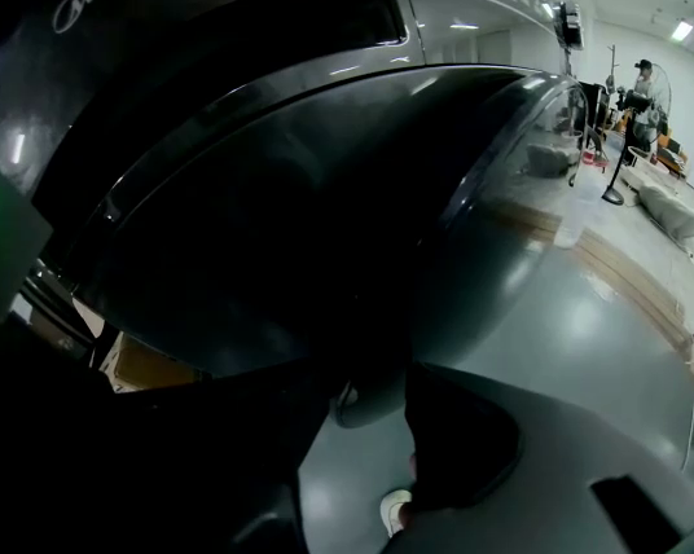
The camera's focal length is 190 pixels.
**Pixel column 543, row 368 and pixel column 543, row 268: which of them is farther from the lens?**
That's pixel column 543, row 268.

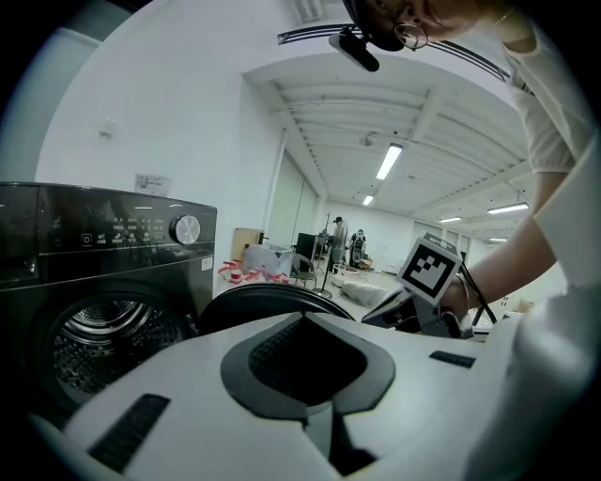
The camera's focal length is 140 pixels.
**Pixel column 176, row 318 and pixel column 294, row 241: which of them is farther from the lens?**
That's pixel column 294, row 241.

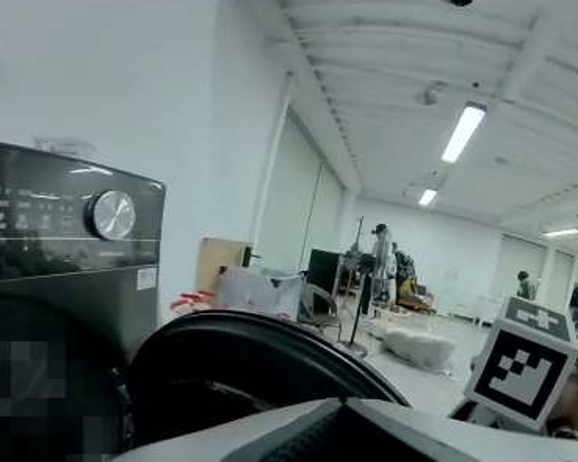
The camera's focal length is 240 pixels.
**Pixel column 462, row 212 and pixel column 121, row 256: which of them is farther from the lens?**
That's pixel column 462, row 212.

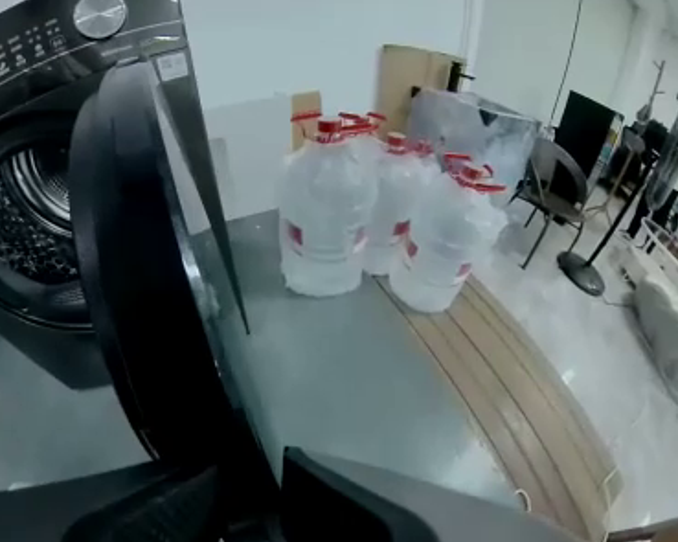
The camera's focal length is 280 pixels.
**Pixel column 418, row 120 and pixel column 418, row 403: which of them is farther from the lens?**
That's pixel column 418, row 120.

